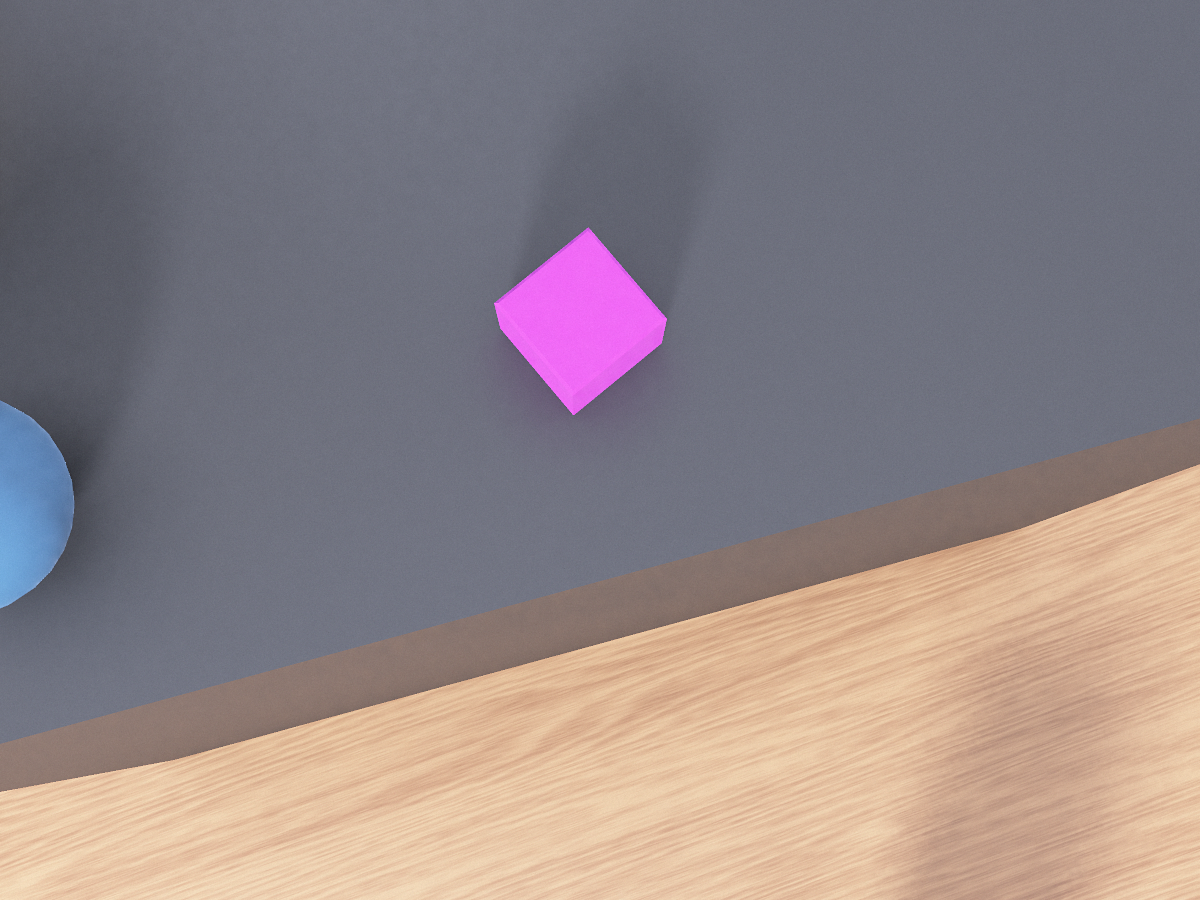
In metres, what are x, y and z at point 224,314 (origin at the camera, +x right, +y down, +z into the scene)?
(-0.072, -0.026, 0.308)

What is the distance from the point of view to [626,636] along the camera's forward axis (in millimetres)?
806

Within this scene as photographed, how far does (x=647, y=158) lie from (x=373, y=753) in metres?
0.541

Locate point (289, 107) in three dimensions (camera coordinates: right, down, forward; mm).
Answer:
(-61, -67, 314)

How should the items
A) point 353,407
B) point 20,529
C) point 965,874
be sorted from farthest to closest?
point 965,874, point 353,407, point 20,529

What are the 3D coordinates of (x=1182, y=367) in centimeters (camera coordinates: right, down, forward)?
(11.2, -1.6, 30.8)

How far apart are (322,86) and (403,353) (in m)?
0.056

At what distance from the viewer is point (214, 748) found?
30.97 inches

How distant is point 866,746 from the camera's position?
800 millimetres

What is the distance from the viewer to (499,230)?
12.23 inches

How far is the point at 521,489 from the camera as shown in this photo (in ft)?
0.996

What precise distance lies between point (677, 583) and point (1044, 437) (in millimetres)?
116

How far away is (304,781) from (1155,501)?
453 millimetres

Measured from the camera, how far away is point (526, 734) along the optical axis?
79.9 cm

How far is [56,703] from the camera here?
297mm

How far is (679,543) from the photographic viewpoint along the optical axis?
0.991 ft

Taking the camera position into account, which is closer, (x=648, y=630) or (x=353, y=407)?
(x=353, y=407)

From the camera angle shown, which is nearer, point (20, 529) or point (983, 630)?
point (20, 529)

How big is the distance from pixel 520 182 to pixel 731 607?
1.682 feet

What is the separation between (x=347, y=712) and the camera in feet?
2.611

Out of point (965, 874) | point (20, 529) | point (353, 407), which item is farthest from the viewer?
point (965, 874)

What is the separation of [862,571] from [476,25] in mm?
527
